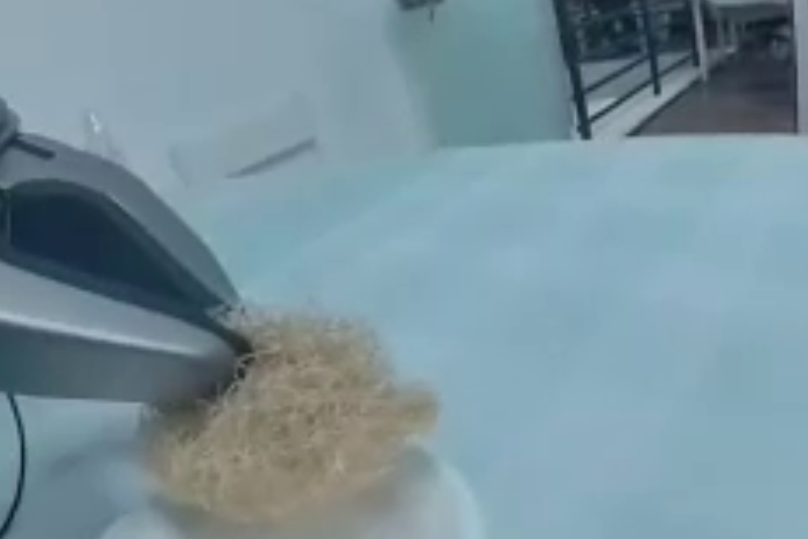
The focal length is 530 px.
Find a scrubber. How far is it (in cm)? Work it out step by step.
Pixel: (288, 418)
Edges: (221, 522), (365, 332)
Size in pixels = √((365 − 221)² + (522 − 332)²) = 238 px
Actual size ≈ 6.6 cm
Distance from the camera = focal length × actual size / size in pixels = 530 × 6.6 / 238 = 14.7 cm
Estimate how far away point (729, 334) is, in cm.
18.9
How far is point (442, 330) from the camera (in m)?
0.249
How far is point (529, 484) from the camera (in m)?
0.160
